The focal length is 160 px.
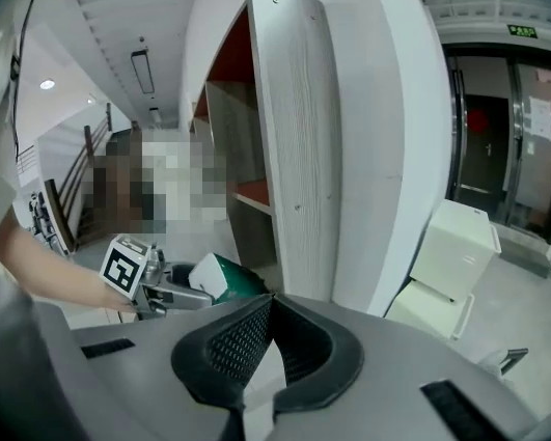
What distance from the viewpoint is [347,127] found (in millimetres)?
197

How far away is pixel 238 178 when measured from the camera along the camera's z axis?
405 millimetres

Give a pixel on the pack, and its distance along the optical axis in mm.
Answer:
(221,273), 240 mm

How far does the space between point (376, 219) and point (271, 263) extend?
15.43 inches

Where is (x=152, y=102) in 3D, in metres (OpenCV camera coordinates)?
(-2.586, -2.409, 2.242)

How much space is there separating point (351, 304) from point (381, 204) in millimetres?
240

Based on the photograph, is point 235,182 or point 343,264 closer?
point 343,264

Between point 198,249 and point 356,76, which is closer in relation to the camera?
point 356,76

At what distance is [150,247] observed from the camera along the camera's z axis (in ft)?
0.809

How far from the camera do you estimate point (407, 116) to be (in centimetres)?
13.2

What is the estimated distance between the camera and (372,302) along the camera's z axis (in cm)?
26.8

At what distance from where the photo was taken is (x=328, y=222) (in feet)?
0.811

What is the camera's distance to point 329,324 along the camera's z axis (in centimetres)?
6.6

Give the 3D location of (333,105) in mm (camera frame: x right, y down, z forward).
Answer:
(82, -162, 181)

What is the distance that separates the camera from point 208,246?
67.6 cm

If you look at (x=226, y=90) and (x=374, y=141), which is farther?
(x=226, y=90)

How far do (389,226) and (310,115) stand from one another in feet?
0.614

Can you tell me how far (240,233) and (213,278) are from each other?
8.59 inches
